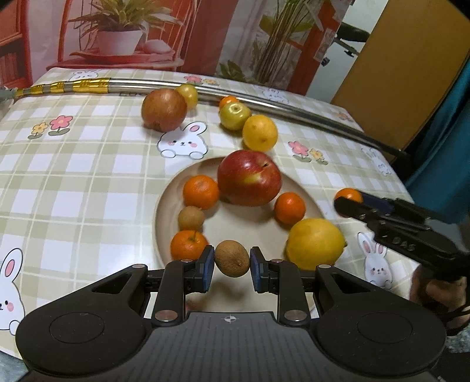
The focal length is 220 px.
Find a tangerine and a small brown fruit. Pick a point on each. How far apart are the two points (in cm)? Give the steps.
Tangerine: at (201, 189), depth ≈ 21.5 cm
Small brown fruit: at (232, 259), depth ≈ 13.7 cm
Gap in the image plane ≈ 5.7 cm
Depth gap = 21.5 − 13.7 = 7.8 cm
Total distance = √(gap in the image plane² + depth gap²) = √(5.7² + 7.8²) = 9.7 cm
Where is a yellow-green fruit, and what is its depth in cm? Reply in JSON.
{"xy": [315, 241], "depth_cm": 19.5}
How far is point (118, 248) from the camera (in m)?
0.19
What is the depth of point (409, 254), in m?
0.14
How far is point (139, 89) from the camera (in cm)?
33.4
